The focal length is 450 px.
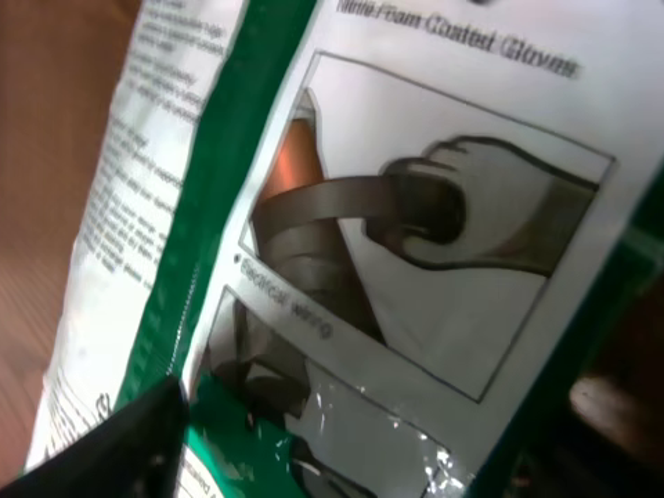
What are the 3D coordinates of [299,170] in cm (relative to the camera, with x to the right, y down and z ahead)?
(-0.6, -1.3, 7.7)

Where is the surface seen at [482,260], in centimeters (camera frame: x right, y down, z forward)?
(2.1, 0.2, 6.2)

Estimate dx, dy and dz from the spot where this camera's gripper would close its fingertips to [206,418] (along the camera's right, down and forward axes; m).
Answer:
(-0.024, -0.001, -0.006)

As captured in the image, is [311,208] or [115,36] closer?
[311,208]

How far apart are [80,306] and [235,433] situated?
6.9 cm

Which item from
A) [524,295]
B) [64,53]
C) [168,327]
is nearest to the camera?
[524,295]

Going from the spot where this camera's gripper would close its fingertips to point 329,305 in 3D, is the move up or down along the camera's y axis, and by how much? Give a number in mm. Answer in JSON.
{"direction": "up", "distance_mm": 25}

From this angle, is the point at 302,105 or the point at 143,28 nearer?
the point at 302,105

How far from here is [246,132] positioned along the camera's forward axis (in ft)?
0.280

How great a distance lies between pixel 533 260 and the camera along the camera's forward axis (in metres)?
0.059

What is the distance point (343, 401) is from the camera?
0.237 feet

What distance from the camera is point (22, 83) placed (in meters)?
0.216

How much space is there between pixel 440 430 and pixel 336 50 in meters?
0.062

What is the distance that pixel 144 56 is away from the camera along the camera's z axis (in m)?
0.111

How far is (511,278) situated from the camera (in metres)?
0.060

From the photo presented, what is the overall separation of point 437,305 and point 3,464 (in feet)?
1.287

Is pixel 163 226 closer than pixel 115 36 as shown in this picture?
Yes

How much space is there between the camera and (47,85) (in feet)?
0.659

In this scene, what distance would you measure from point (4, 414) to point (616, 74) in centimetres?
38.6

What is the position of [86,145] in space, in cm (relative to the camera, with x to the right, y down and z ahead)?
(-10.3, -4.3, 18.7)

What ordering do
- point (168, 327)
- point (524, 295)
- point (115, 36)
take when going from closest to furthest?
point (524, 295) → point (168, 327) → point (115, 36)

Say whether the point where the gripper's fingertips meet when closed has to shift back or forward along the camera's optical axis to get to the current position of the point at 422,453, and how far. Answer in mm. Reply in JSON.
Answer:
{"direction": "back", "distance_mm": 29}

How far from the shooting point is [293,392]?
77 millimetres

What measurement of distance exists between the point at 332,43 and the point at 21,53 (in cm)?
21.1

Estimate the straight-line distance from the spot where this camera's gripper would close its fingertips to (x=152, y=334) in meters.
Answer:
0.044

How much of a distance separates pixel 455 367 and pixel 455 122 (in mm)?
35

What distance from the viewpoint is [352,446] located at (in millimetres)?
72
